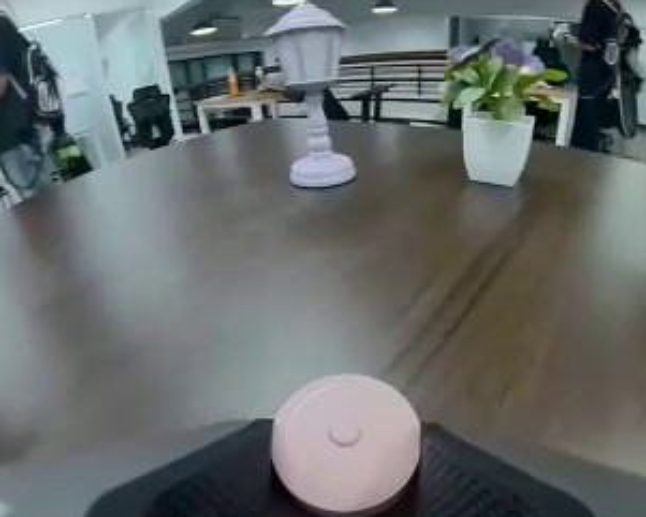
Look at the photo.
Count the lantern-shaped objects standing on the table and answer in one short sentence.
There is one lantern-shaped object on the table.

Depth to point (546, 342), please. No need to be exact.
5 inches.

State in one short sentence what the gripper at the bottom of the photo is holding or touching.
The gripper is holding a round, pale pink object with a small raised circle on its face.

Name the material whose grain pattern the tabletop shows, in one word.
Wood

Which is the more distant of point (67, 78) and the pink disc at (348, 438)?
Point (67, 78).

